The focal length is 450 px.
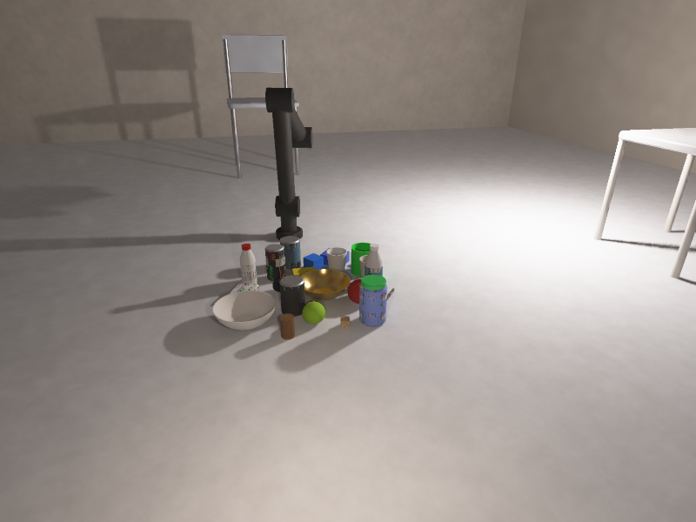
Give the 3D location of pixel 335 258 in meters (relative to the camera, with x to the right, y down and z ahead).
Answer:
(-0.045, -0.008, 1.579)

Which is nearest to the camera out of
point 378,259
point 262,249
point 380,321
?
point 380,321

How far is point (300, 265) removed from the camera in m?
1.695

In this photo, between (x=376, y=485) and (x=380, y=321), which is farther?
(x=380, y=321)

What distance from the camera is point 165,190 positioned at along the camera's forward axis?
262.7 centimetres

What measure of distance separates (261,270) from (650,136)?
154.2 centimetres

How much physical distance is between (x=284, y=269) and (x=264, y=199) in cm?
100.3

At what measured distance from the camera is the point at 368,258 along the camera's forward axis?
1.451 m

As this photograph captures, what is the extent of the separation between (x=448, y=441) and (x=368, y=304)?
1.514 ft

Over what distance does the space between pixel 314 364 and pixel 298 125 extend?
106.5 centimetres

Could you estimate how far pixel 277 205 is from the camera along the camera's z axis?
1.871 meters

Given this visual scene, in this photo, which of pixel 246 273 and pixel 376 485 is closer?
pixel 376 485

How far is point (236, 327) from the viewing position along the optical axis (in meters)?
1.257

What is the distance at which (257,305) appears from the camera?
139.5 centimetres

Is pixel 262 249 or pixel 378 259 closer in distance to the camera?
pixel 378 259

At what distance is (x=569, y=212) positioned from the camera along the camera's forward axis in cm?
230.1

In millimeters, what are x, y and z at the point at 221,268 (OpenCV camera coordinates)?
(-476, 28, 1680)

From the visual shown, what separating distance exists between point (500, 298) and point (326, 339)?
614 millimetres

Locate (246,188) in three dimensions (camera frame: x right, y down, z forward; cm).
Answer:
(-60.9, -43.7, 268.8)

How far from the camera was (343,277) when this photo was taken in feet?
5.013

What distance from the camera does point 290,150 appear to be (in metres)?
1.767

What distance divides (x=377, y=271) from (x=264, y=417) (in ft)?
2.051

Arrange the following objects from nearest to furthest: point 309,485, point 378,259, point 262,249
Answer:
1. point 309,485
2. point 378,259
3. point 262,249
